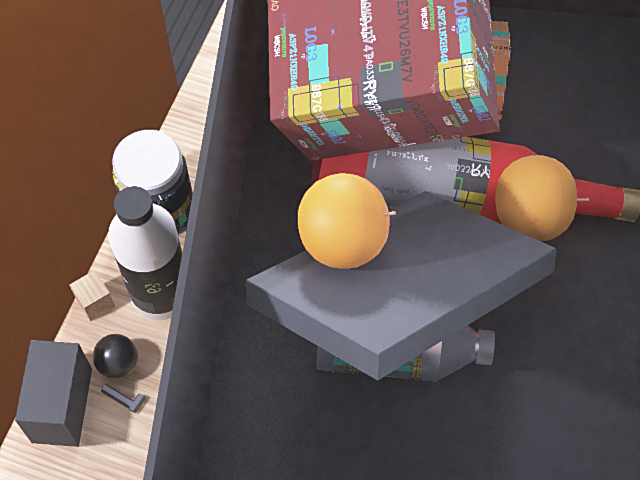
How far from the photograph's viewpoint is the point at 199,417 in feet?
3.467

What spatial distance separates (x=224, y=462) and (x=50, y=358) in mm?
174

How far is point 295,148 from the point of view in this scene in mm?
1221

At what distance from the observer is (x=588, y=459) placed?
1.080m

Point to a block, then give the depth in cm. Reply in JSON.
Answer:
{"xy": [92, 295], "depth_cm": 112.3}

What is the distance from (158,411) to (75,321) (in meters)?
0.294

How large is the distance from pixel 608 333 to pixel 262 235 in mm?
330

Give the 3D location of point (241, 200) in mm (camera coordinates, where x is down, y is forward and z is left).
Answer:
(-38, 1196, 75)

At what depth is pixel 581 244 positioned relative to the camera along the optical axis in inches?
46.11

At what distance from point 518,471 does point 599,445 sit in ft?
0.247

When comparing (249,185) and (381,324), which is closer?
(381,324)

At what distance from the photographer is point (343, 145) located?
41.98 inches

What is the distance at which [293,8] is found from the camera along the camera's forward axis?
3.384 feet

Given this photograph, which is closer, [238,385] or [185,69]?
[238,385]

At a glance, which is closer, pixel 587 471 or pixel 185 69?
pixel 587 471

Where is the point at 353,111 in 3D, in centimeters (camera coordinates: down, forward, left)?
(-10.2, 99.8, -2.7)

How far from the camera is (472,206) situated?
44.24 inches

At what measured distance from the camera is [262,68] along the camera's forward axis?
1262 mm

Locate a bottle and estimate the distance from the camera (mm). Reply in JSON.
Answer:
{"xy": [146, 252], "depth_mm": 1029}
